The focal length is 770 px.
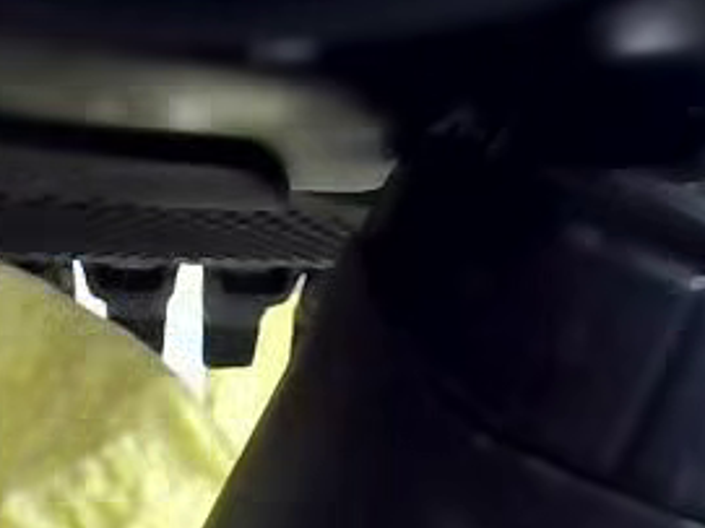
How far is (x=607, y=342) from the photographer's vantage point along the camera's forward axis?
2.02 inches

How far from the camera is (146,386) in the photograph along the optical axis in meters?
0.106

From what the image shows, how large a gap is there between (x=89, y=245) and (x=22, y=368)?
0.031 metres

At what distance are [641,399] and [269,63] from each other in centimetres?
3.0

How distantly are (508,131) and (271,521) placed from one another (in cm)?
3.1

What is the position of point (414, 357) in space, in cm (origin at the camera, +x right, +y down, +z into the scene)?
(0.4, 0.6, 5.2)

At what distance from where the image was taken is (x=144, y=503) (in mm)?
102

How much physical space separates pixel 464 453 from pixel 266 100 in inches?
1.01

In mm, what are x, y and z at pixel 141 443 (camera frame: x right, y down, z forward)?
(-29, 25, 104)

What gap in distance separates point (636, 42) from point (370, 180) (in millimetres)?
19

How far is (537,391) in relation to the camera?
0.166 feet

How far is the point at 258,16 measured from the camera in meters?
0.047

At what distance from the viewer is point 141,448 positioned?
10.4cm

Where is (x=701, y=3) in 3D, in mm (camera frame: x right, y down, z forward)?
(19, -14, 51)

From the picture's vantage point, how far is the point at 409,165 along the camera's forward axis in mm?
58

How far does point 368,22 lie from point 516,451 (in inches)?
1.06

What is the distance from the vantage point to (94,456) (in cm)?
10.2

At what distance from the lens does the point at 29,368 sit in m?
0.101
